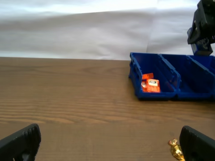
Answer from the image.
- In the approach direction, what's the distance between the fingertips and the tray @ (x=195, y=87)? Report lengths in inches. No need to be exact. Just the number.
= 13
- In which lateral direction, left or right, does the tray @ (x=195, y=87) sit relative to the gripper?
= right
